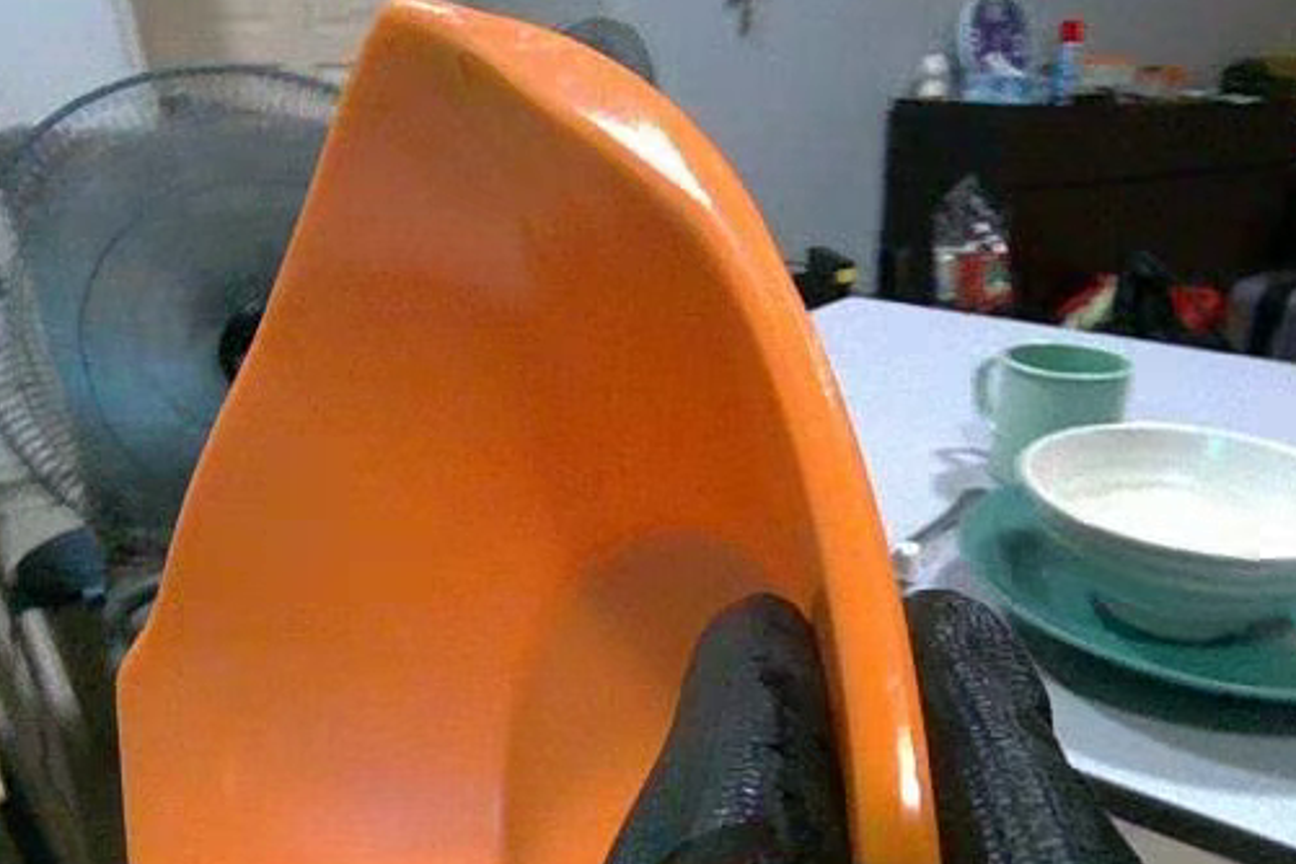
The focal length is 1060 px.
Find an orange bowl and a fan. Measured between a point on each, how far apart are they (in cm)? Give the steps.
Orange bowl: pixel (316, 723), depth ≈ 18.3 cm
Fan: pixel (122, 249), depth ≈ 83.6 cm
Difference in the image plane ≈ 50.9 cm
Depth difference = 83.6 - 18.3 = 65.3 cm
Distance = √(difference in the image plane² + depth difference²) = √(50.9² + 65.3²) = 82.8 cm
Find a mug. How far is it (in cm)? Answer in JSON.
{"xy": [1036, 391], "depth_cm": 59.2}
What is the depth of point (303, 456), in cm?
17.0
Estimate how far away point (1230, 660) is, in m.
0.44
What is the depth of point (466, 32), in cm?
10.0
